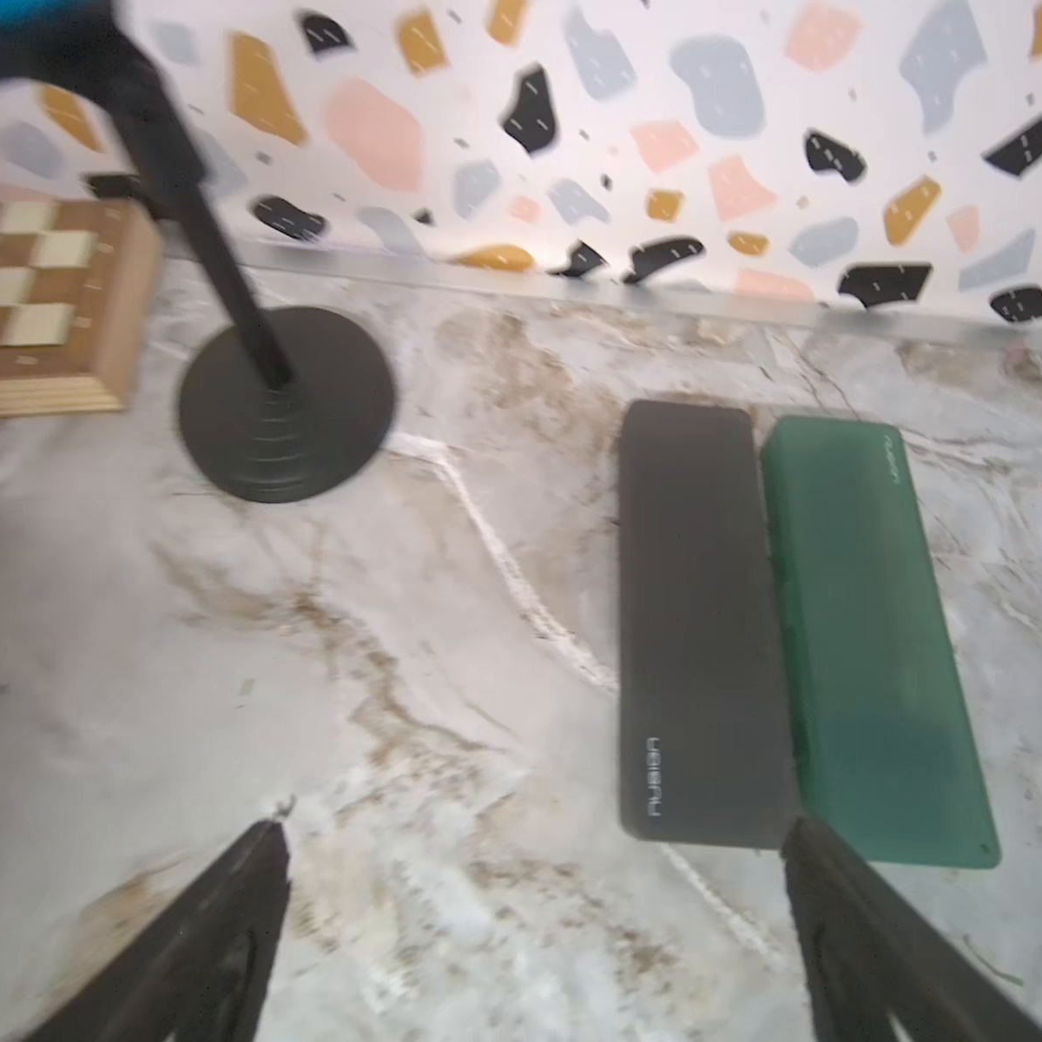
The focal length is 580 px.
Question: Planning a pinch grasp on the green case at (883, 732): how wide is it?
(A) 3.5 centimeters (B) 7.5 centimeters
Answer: B

